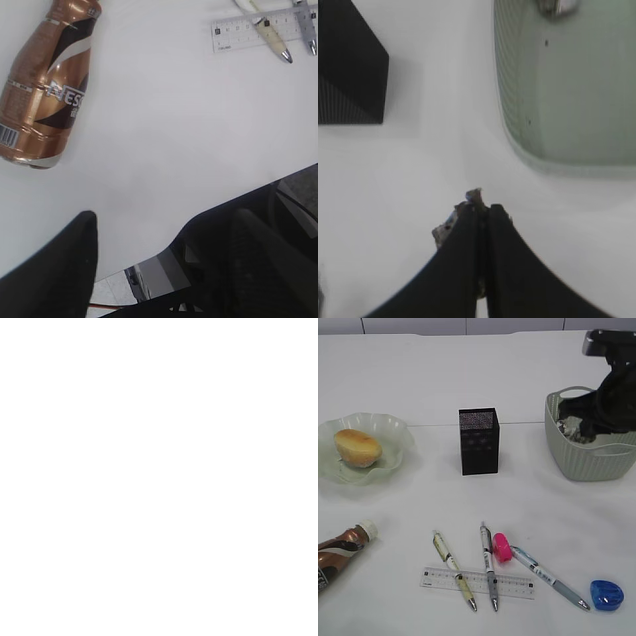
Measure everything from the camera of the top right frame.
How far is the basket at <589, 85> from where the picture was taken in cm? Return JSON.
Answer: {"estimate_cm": 28.5}
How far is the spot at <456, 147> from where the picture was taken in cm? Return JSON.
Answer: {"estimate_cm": 29.2}
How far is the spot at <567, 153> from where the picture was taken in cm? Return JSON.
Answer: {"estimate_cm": 27.6}
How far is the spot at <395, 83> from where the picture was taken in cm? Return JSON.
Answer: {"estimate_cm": 31.3}
